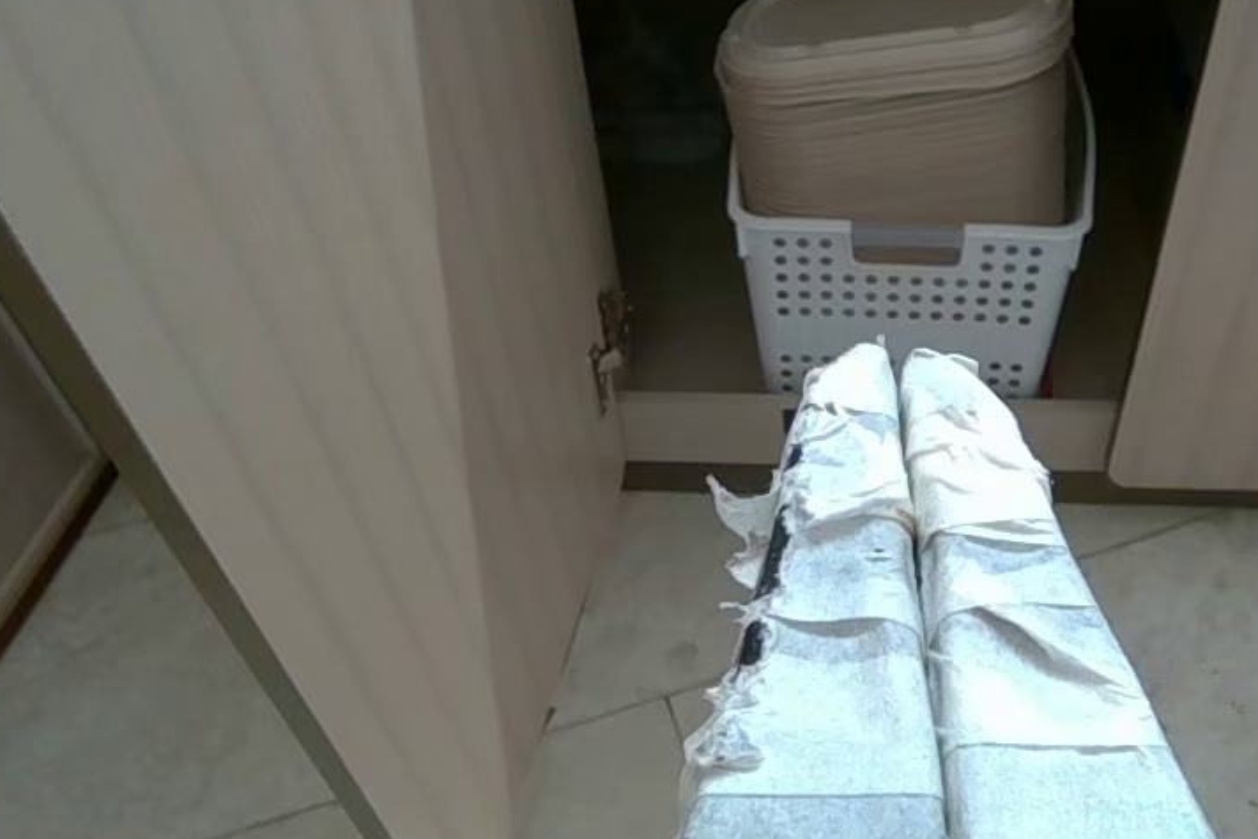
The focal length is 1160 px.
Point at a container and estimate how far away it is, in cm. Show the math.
Position in the image: (889, 68)
Opposite edges: (722, 91), (1066, 91)
Apparent span = 1066 - 722 = 344 px
Actual span ≈ 23.2 cm
Distance from the camera = focal length × actual span / apparent span = 1160 × 23.2 / 344 = 78.2 cm
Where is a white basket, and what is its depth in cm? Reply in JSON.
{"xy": [951, 289], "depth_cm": 85.0}
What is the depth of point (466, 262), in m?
0.61
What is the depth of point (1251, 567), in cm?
93.5
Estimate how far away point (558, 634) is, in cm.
81.1
